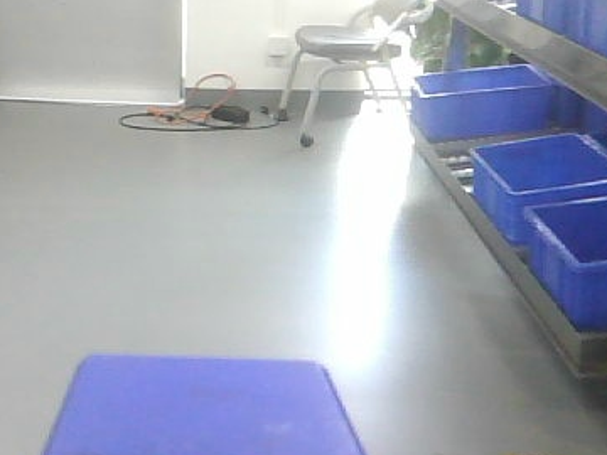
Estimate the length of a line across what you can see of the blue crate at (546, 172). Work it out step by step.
Real span ≈ 34.8 cm
Edges: (481, 205), (599, 146)
Span in the image = √((599 − 481)² + (205 − 146)²) = 132 px
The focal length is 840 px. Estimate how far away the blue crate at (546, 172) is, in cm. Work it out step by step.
Depth = focal length × real span / span in the image = 840 × 34.8 / 132 = 221.5 cm
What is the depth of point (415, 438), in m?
1.772
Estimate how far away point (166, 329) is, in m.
2.190
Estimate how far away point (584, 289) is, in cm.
175.5
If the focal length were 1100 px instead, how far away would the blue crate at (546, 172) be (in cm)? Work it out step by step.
Depth = focal length × real span / span in the image = 1100 × 34.8 / 132 = 290.0 cm
